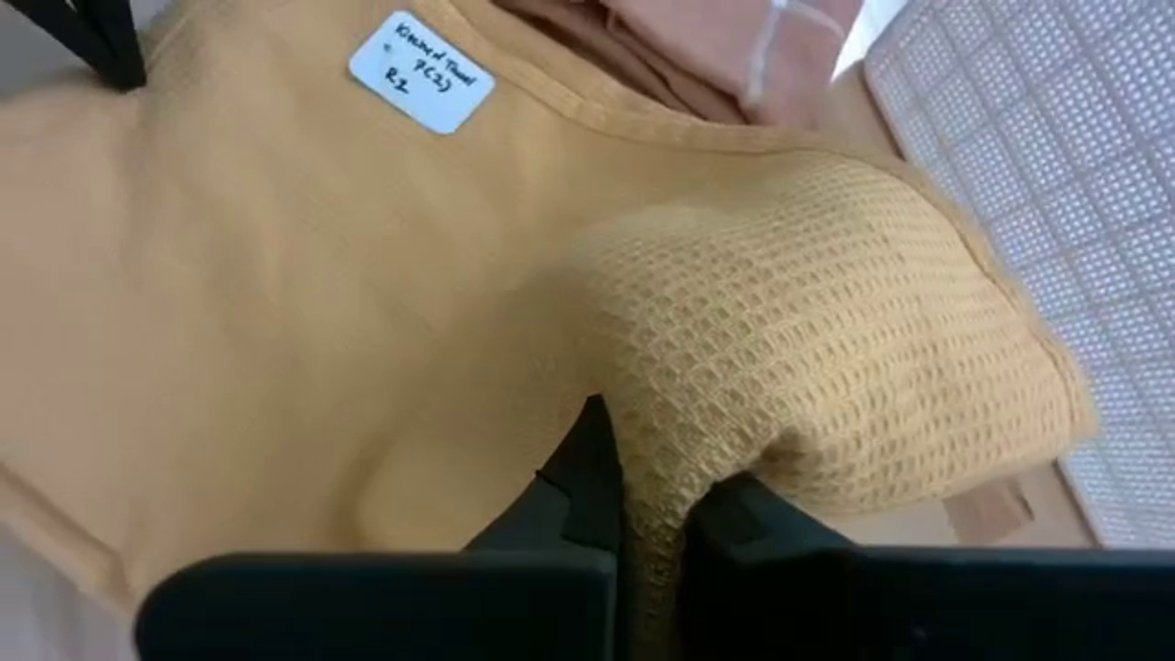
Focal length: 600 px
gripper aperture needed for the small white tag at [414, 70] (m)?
approx. 0.050 m
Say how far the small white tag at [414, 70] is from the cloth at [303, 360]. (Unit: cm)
approx. 12.5 cm
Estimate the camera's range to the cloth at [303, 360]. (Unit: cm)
approx. 20.5 cm
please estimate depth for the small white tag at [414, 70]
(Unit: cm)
approx. 24.2 cm
